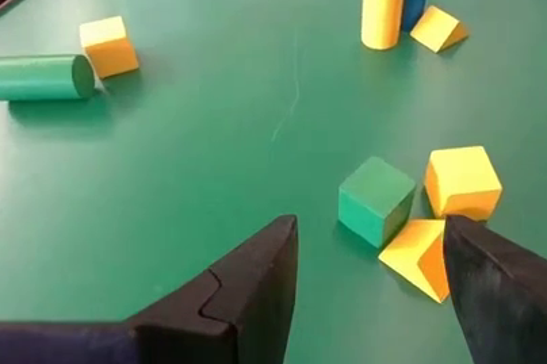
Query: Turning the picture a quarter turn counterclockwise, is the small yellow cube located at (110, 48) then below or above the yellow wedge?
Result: Below
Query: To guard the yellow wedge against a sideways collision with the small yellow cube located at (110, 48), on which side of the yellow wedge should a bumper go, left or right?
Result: Left
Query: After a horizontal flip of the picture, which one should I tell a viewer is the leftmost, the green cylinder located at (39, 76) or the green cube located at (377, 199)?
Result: The green cube
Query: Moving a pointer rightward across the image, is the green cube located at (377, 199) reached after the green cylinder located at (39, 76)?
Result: Yes
